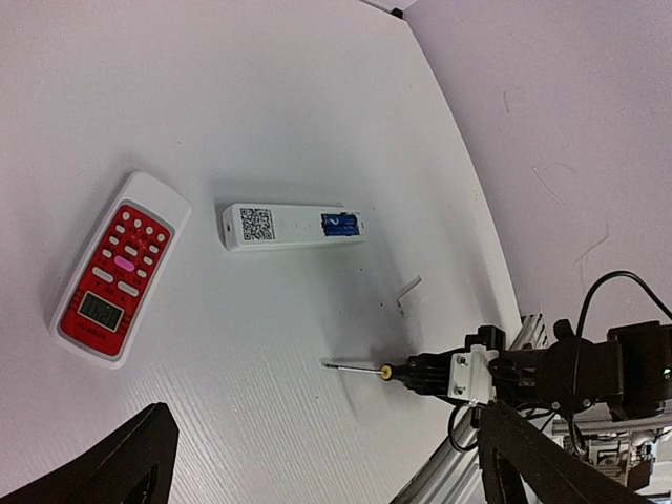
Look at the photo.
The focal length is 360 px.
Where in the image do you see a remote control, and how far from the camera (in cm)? (292,224), 30.2 centimeters
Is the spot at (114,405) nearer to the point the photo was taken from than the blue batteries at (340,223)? Yes
